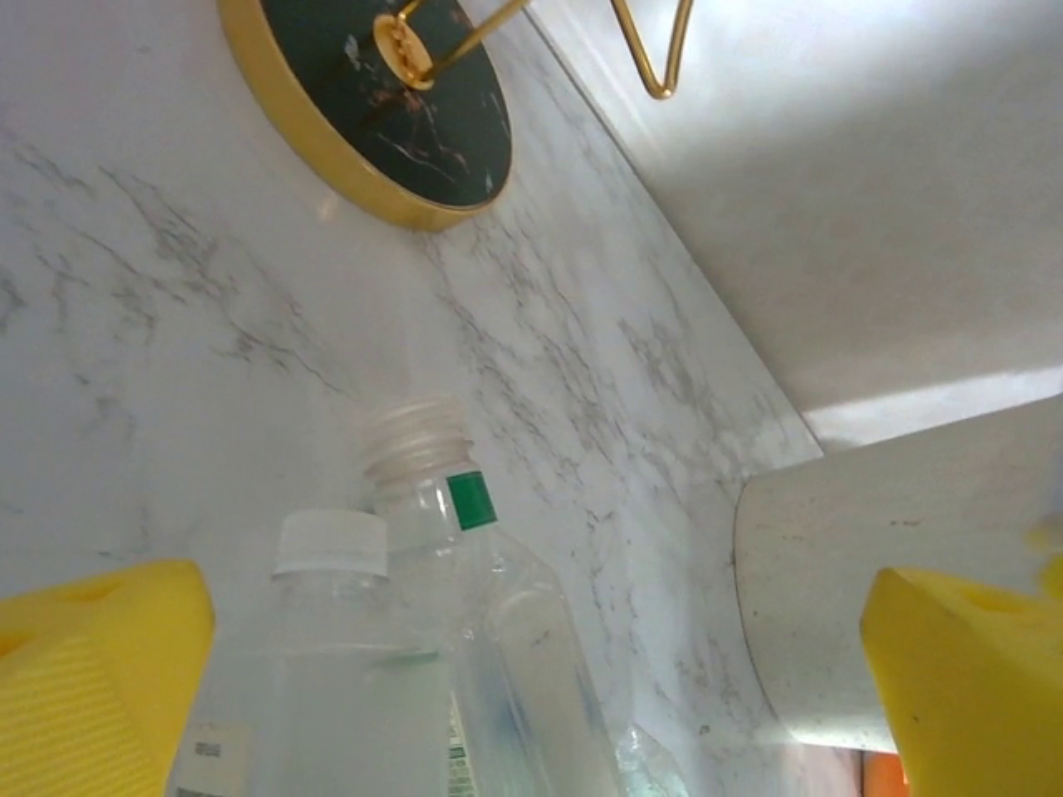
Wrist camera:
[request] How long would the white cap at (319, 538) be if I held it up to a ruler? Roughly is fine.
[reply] 0.03 metres
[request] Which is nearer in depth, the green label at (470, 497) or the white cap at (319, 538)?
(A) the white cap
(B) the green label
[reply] (A) the white cap
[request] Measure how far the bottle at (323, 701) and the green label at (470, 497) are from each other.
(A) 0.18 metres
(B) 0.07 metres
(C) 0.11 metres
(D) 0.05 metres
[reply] (B) 0.07 metres
